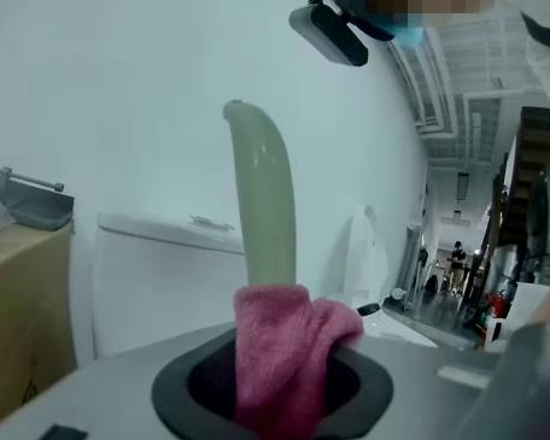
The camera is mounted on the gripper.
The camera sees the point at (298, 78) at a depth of 0.65 metres.
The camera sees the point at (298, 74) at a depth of 0.65 metres.
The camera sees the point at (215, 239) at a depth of 0.28 metres.
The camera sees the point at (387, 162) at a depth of 1.29 metres.
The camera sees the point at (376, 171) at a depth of 1.16 metres.
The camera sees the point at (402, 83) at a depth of 1.61 metres.
